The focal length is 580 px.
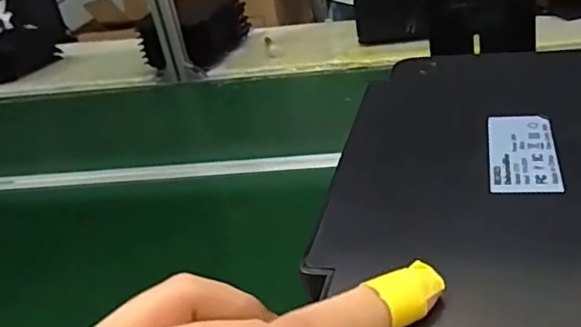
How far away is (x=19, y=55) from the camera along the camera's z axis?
5.702ft

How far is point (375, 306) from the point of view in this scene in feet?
0.480

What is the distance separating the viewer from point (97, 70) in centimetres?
159.0

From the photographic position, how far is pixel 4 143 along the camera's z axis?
1523 millimetres

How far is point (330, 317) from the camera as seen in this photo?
0.142m

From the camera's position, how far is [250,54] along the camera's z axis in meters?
1.504

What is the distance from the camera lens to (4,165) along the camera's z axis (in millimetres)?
1533

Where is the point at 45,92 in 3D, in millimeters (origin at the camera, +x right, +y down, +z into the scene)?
(-581, -180, 1539)

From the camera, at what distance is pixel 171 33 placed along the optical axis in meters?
1.395

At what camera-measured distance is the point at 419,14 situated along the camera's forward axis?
129.2 cm
